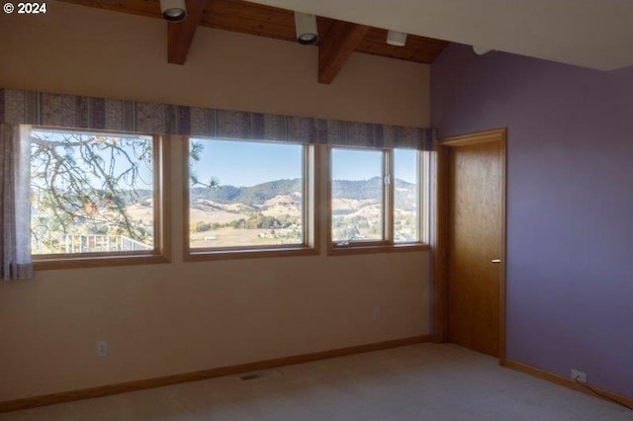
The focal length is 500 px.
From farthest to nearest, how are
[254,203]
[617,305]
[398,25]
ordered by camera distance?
[254,203], [617,305], [398,25]

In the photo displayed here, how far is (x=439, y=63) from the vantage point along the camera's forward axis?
4875 mm

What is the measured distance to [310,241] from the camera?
174 inches

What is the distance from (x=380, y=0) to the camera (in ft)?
7.12

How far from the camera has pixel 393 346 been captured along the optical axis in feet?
15.6

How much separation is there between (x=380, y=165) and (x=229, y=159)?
5.02ft

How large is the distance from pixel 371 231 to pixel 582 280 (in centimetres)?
188

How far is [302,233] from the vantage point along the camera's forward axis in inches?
175

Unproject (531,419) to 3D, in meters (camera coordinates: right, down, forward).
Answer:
(1.36, 1.32, 3.13)

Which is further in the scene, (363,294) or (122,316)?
(363,294)

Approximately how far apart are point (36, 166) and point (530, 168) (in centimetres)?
368

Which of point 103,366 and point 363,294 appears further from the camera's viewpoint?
point 363,294

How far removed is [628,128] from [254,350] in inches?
126

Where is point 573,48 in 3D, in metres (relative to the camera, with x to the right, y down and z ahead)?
(1.46, -0.92, 2.82)

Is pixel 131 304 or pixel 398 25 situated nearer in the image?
pixel 398 25

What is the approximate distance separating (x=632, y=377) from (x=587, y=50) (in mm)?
2117

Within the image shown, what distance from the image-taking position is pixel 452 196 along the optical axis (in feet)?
16.1

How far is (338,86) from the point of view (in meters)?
4.47

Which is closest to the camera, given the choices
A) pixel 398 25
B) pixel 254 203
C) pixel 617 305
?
pixel 398 25

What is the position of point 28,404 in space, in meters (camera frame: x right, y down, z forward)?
(-1.93, 1.30, 3.32)

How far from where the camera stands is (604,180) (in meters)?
3.41

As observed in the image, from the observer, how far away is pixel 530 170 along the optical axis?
3939 millimetres

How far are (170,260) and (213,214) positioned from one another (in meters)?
0.52
